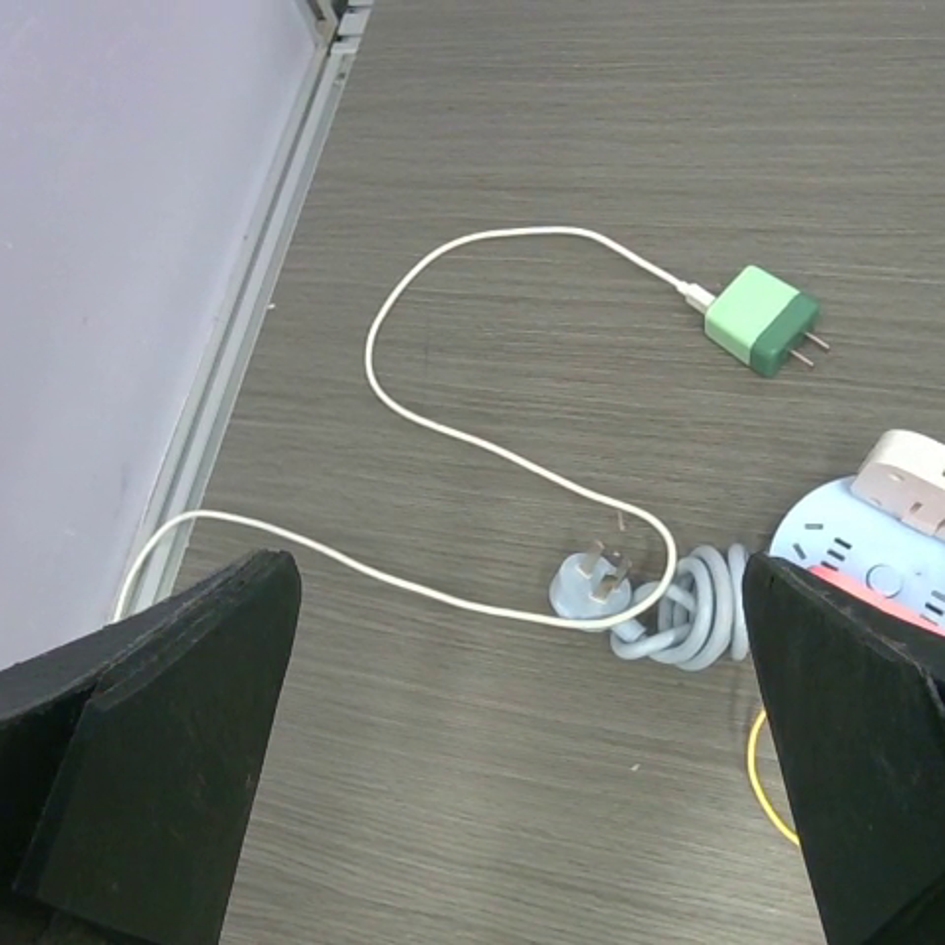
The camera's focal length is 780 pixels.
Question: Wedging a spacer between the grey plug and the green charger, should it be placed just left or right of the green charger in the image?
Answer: left

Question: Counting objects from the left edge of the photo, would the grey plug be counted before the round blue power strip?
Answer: yes

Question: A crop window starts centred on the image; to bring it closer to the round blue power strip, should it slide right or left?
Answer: right

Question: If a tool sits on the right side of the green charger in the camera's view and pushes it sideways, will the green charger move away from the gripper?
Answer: no

